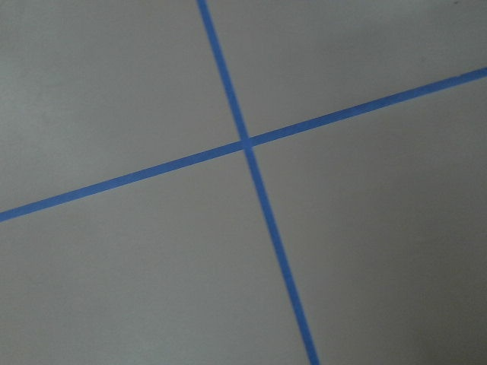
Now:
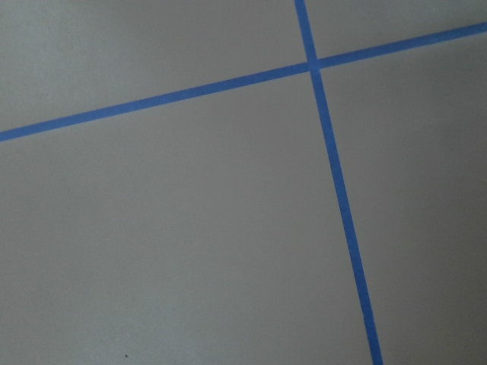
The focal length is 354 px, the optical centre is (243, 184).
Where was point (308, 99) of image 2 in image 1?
[244, 175]
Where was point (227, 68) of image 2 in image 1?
[167, 151]
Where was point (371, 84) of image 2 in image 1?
[301, 157]
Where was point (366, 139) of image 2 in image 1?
[301, 208]
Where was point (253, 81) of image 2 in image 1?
[191, 162]
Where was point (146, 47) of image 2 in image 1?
[90, 137]
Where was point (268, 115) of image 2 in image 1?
[209, 193]
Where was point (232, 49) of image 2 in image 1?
[170, 133]
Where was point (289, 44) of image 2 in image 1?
[223, 125]
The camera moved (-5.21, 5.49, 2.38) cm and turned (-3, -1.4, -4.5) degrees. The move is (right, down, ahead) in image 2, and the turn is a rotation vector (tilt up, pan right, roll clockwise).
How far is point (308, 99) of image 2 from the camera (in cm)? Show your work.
Match in image 1: (244, 175)
Lens distortion: small
Without the rotation = (244, 175) rotated by (3, 1.4, 4.5) degrees = (254, 157)
Shift in y = 157 - 99 = 58 px
Pixels from centre = 157 - 184 = -27 px
Depth = (focal length × move down - pixels from centre × move ahead) / shift = (354 × 5.49 - (-27) × 2.38) / 58 = (1943.46 - (-64.26)) / 58 = 2007.72 / 58 = 34.6 cm
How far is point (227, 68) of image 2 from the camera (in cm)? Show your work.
Match in image 1: (167, 151)
Lens distortion: small
Without the rotation = (167, 151) rotated by (3, 1.4, 4.5) degrees = (179, 127)
Shift in y = 127 - 68 = 59 px
Pixels from centre = 127 - 184 = -57 px
Depth = (focal length × move down - pixels from centre × move ahead) / shift = (354 × 5.49 - (-57) × 2.38) / 59 = (1943.46 - (-135.66)) / 59 = 2079.12 / 59 = 35.2 cm
